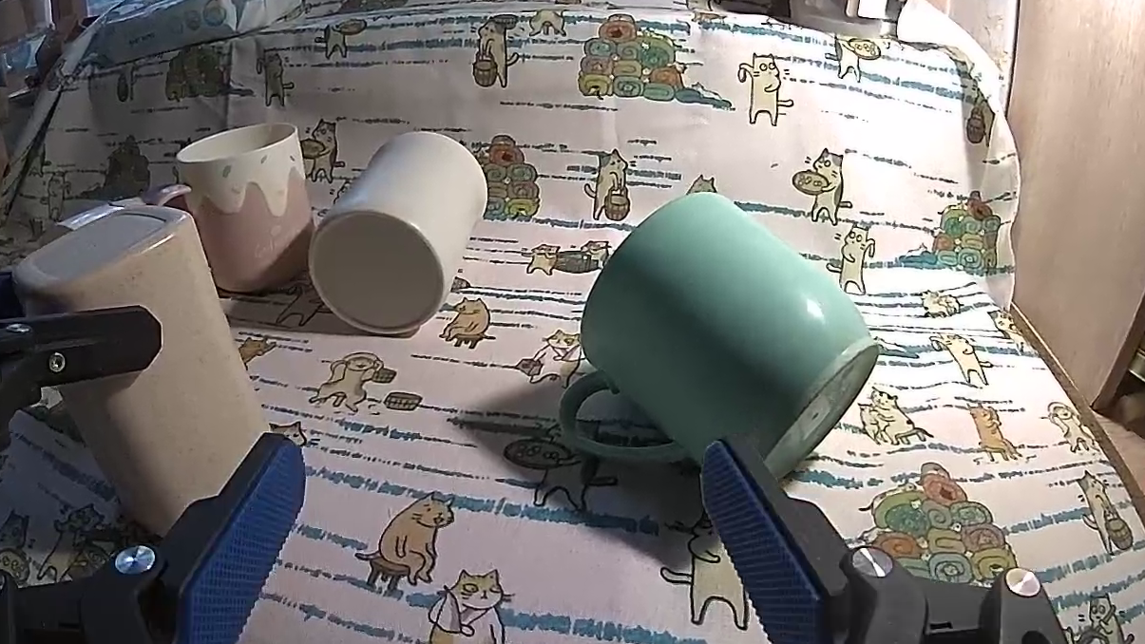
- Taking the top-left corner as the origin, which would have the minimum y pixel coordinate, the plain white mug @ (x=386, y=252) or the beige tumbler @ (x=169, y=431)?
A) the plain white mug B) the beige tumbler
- A)
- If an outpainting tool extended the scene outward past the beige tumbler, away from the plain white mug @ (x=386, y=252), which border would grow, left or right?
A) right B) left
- B)
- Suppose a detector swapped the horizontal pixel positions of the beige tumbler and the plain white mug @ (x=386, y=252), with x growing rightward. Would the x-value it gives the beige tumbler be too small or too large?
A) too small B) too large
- B)
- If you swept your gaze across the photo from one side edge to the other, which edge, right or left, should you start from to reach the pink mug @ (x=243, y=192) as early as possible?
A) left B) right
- A)
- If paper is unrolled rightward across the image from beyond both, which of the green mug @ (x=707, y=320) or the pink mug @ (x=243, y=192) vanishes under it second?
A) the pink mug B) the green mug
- B)
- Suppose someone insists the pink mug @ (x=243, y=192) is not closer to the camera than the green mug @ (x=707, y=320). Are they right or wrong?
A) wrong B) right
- B)
